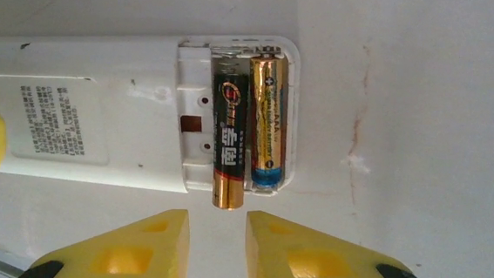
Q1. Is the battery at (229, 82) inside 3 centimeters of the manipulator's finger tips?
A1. No.

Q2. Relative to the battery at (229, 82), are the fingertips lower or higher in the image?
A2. Lower.

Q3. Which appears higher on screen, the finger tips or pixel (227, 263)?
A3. The finger tips.

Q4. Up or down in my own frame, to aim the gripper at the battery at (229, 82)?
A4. Up.

